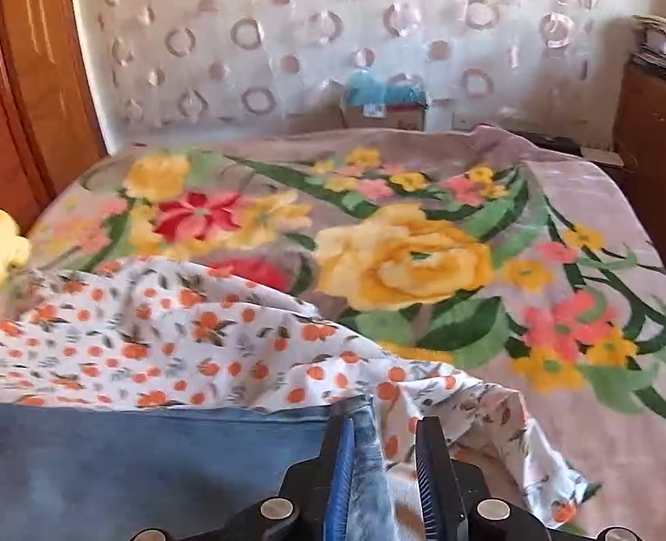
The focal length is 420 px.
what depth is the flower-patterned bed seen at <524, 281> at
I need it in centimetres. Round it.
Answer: 65 cm
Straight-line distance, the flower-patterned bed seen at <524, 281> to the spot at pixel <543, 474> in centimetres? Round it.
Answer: 35 cm
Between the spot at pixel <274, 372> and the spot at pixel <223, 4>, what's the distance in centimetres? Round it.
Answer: 165 cm
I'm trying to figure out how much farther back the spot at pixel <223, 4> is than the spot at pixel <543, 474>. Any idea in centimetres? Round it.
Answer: 111 cm
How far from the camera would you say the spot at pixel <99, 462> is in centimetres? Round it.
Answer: 17 cm
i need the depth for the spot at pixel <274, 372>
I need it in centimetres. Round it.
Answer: 52 cm
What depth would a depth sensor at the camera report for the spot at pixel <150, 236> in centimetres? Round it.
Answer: 85 cm
